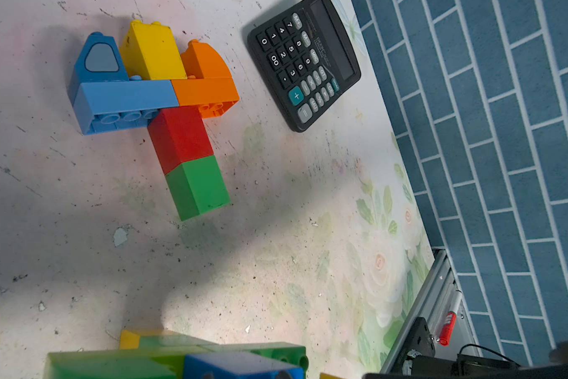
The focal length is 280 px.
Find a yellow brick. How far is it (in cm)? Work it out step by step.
Pixel: (150, 52)
Edge pixels: (153, 22), (153, 79)
Span in the image = 79 - 22 = 57 px
True span ≈ 4.2 cm
Depth = focal length · true span / span in the image = 280 · 4.2 / 57 = 20.6 cm
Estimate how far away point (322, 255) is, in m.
0.342
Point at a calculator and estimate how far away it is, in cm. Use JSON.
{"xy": [300, 45], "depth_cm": 33.7}
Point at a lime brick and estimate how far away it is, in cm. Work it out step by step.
Pixel: (200, 195)
Edge pixels: (171, 195), (222, 178)
Span in the image = √((222 - 171)² + (195 - 178)²) = 54 px
True span ≈ 4.3 cm
Depth = focal length · true span / span in the image = 280 · 4.3 / 54 = 22.3 cm
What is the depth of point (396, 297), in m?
0.445
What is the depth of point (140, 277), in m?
0.205
